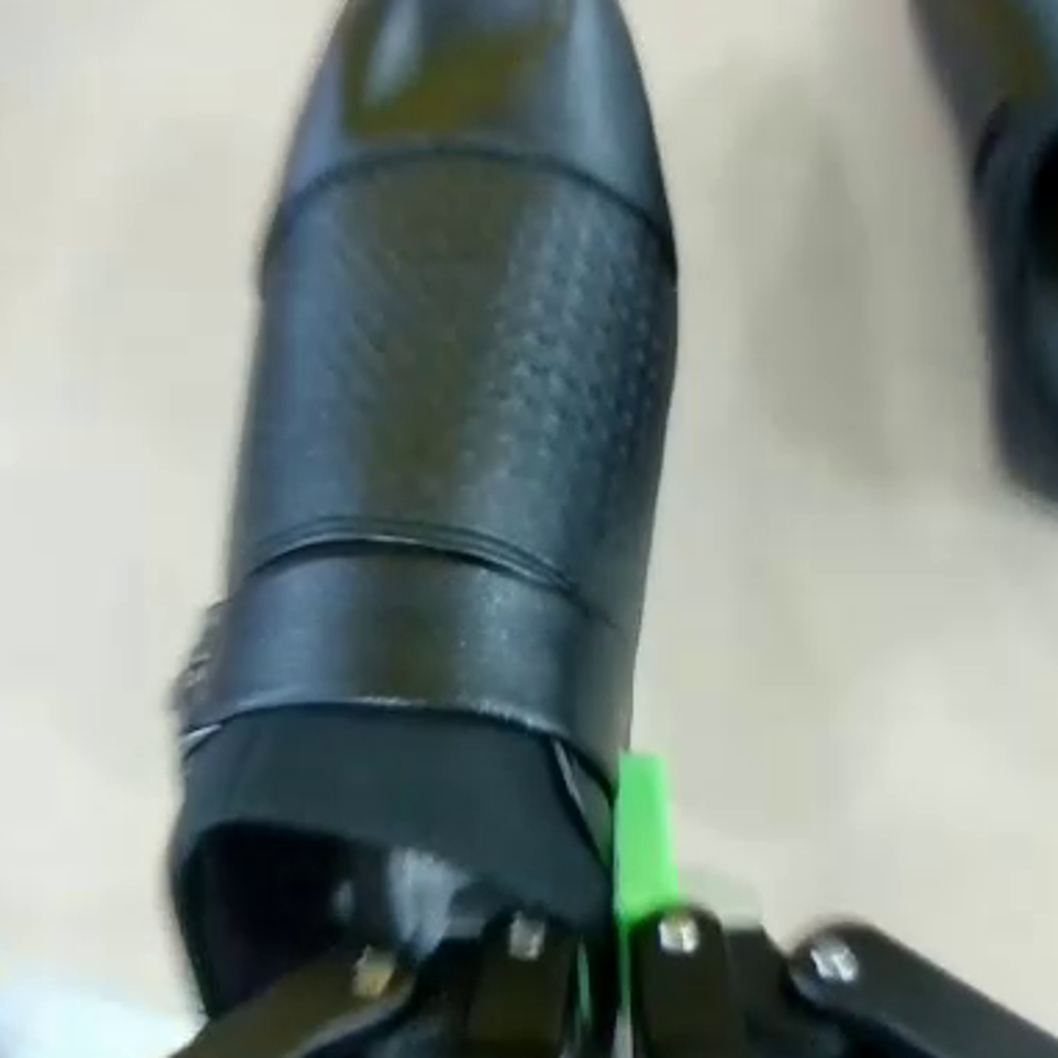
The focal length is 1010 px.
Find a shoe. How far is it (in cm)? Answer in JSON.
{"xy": [406, 695], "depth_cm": 12.1}
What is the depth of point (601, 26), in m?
0.165
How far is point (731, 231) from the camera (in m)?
0.357
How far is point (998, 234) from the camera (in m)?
0.259
